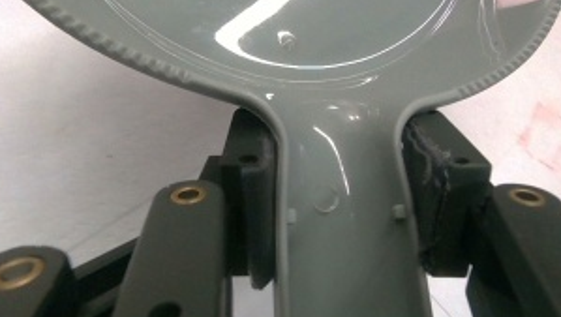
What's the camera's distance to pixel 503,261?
6.8 centimetres
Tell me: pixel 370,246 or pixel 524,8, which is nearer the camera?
pixel 370,246
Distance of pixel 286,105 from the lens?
10.2 centimetres
